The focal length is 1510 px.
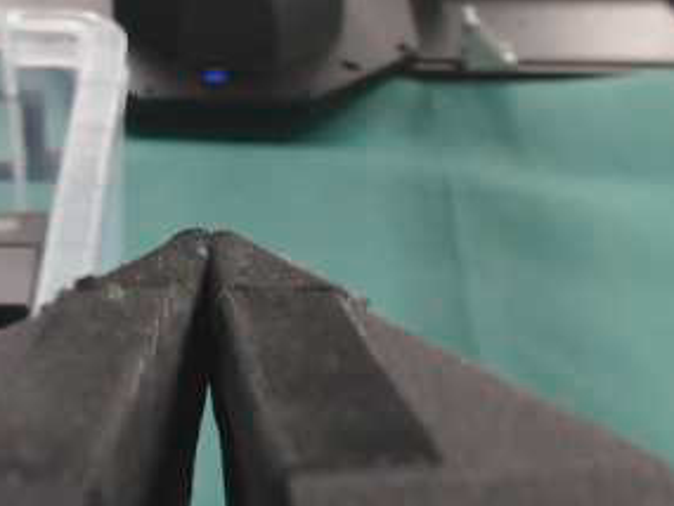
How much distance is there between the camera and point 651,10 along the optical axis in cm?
80.5

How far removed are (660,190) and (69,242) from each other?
345 mm

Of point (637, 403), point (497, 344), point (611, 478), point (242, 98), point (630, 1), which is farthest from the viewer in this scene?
point (630, 1)

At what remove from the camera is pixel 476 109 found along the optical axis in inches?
28.23

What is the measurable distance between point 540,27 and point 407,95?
10.1cm

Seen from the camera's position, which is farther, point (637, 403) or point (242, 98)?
point (242, 98)

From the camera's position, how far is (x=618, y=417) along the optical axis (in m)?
0.126

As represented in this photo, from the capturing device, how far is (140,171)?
667mm

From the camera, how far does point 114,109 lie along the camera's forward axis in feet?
1.551

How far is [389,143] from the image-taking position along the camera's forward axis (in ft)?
2.281

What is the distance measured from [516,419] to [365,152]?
2.019 ft

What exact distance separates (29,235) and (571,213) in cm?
27.8

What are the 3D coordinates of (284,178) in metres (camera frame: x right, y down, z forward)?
(-0.023, -0.033, 0.669)

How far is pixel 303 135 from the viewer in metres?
0.694

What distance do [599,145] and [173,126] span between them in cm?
19.5

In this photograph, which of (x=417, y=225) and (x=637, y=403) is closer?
(x=637, y=403)

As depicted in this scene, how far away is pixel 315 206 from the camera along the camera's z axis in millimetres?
655

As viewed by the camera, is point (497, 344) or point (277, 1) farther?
point (277, 1)

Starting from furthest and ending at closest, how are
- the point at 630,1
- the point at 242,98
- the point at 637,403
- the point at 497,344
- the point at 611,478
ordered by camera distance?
the point at 630,1
the point at 242,98
the point at 497,344
the point at 637,403
the point at 611,478

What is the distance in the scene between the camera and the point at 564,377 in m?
0.140

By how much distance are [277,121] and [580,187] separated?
14.0 centimetres

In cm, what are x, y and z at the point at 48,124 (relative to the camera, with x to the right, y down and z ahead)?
(-9.8, -4.4, 50.4)

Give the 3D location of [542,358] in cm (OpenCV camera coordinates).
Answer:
(1.9, 1.0, 14.6)
